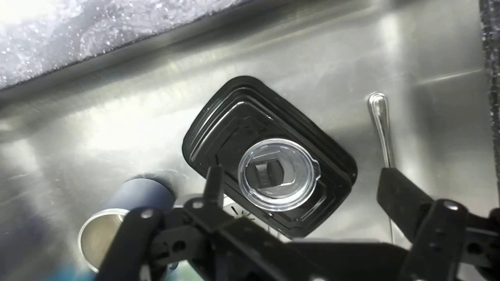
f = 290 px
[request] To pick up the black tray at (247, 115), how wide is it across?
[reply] 14.1 centimeters
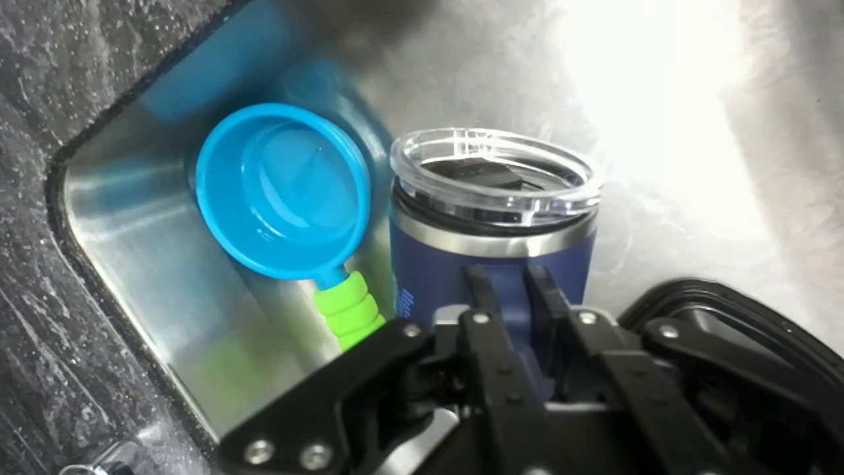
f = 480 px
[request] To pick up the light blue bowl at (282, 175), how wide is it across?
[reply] 11.9 centimeters
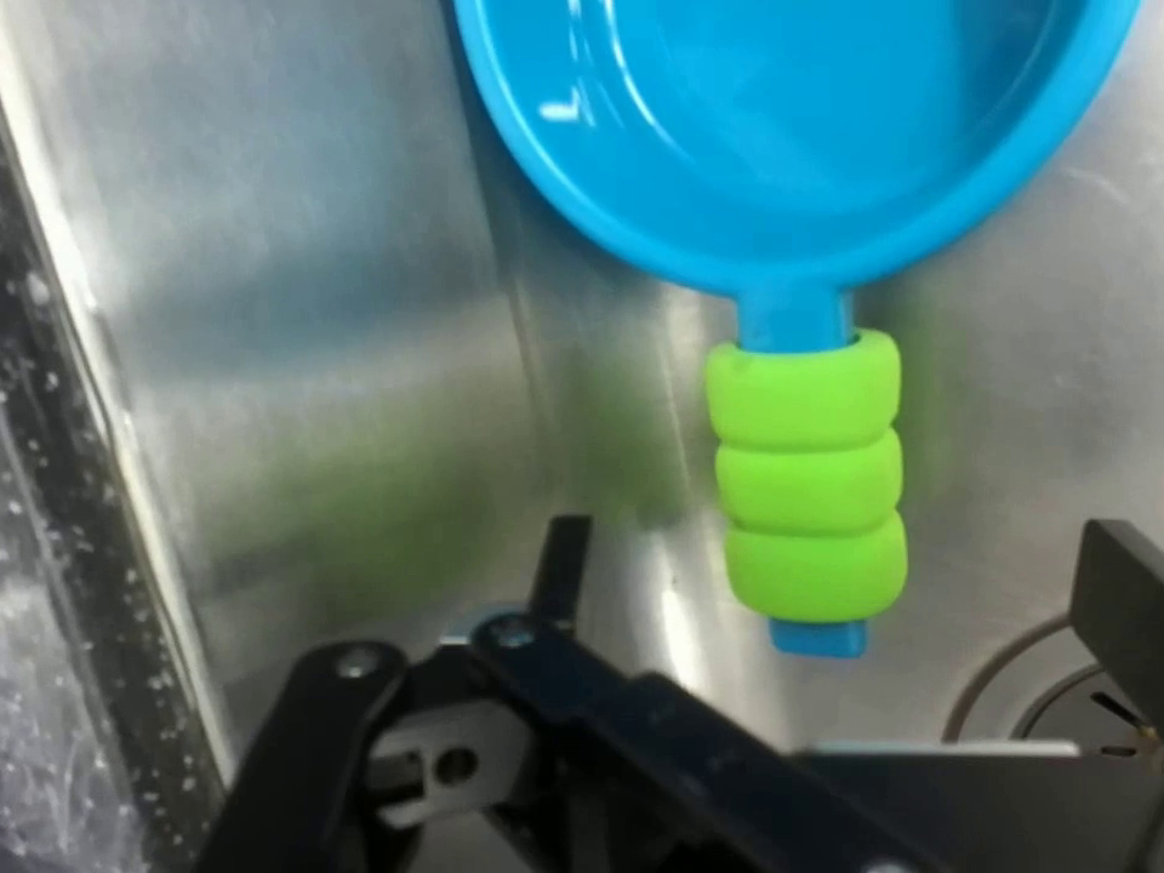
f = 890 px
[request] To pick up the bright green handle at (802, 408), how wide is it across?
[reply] 3.4 centimeters
